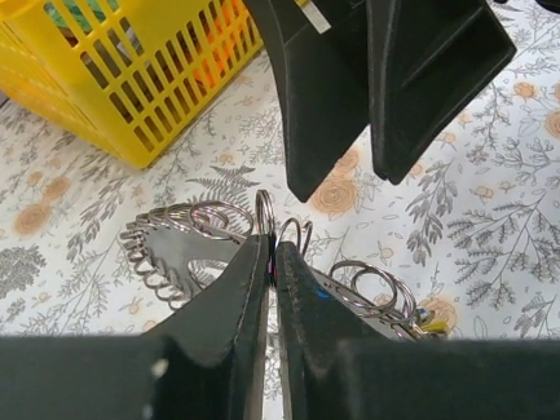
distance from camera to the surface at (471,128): 47.1 centimetres
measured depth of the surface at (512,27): 53.3 centimetres
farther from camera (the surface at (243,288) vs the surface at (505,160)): the surface at (505,160)
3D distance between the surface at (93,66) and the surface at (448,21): 30.6 centimetres
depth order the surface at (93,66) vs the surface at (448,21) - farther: the surface at (93,66)
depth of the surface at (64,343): 3.4 centimetres
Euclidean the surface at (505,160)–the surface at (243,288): 39.9 centimetres
